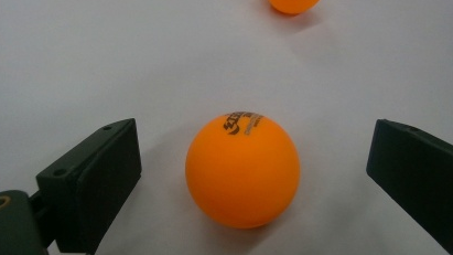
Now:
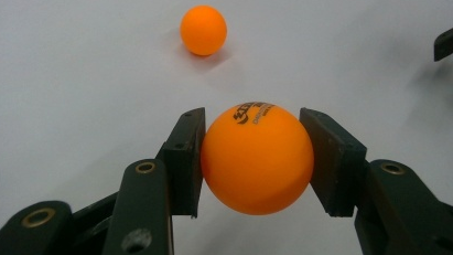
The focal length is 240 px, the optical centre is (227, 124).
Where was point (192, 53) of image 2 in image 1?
[274, 9]
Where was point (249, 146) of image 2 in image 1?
moved
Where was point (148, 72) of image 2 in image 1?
[215, 23]
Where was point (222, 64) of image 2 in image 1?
[311, 29]
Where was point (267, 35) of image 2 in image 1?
[370, 4]
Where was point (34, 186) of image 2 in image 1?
[52, 140]
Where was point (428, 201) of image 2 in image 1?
on the gripper
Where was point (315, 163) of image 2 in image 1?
on the gripper
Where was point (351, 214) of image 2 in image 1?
on the gripper
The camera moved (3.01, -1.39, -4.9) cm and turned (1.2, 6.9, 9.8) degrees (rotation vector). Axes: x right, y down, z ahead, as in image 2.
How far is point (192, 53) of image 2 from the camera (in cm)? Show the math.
In image 1: (274, 9)
Lens distortion: small
With the camera's turn undone = (274, 9) rotated by (-1.2, -6.9, -9.8) degrees = (225, 13)
Parallax in y = 13 - 53 = -40 px
Pixels from centre = 13 - 124 = -111 px
Depth = (focal length * move down - pixels from centre * move ahead) / parallax = (240 * (-1.39) - (-111) * (-4.9)) / (-40) = (-333.6 - 543.9) / (-40) = -877.5 / (-40) = 21.9 cm
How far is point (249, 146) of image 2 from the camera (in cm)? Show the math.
In image 1: it moved, so can't triangulate
Depth: about 7.9 cm
